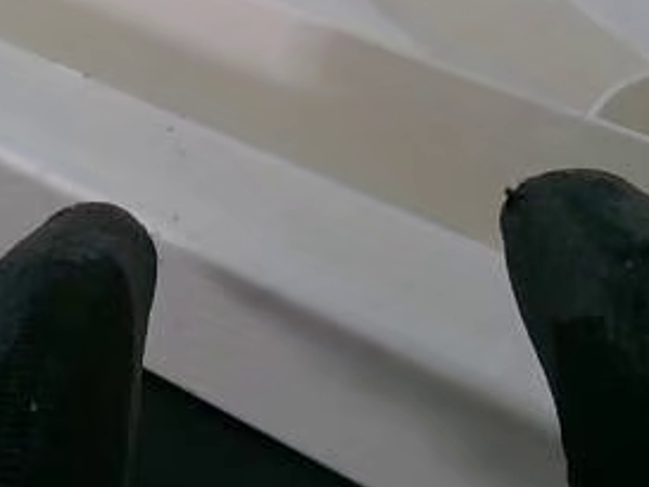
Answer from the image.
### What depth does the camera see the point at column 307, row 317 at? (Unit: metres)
0.134 m

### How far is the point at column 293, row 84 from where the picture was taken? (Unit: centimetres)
16.1 cm

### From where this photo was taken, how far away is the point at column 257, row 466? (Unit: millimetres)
164 mm

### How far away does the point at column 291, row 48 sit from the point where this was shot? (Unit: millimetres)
159 mm

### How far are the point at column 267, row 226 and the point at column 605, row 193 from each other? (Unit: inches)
2.5 in

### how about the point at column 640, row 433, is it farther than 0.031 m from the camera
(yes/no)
Yes

